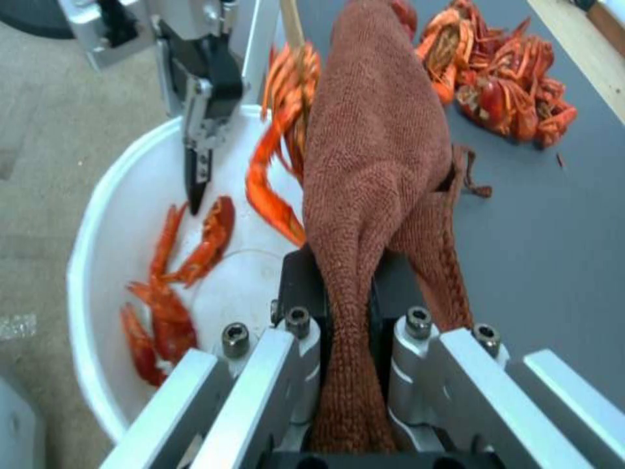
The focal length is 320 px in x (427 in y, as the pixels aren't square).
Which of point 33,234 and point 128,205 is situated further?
point 33,234

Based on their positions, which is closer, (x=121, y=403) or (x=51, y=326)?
(x=121, y=403)

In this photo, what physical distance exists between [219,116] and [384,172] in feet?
0.575

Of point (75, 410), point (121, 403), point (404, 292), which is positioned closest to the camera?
point (404, 292)

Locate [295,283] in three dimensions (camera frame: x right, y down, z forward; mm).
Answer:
(-6, 11, 106)

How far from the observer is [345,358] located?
9.7 centimetres

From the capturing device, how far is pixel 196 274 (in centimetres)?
29.7

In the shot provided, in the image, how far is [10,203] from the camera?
0.842 m

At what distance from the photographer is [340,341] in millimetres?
97

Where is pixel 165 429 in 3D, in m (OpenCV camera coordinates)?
(-0.029, 0.028, 0.062)

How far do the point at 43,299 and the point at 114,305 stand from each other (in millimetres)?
716

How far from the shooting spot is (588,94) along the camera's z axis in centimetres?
37.7

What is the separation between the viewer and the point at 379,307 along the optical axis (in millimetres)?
96

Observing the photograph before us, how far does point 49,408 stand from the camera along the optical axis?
2.220 ft

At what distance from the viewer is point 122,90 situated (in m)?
1.123

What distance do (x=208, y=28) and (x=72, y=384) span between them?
76.3 centimetres

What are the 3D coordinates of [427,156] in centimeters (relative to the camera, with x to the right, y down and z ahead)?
(4.7, -2.5, 13.0)

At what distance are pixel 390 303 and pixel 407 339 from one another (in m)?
0.013

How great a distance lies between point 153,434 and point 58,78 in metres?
1.404

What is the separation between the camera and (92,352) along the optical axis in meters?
0.194

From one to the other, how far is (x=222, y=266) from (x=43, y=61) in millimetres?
1267

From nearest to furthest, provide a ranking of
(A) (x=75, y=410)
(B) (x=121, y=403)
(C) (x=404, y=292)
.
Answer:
(C) (x=404, y=292)
(B) (x=121, y=403)
(A) (x=75, y=410)

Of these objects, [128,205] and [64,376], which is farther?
[64,376]
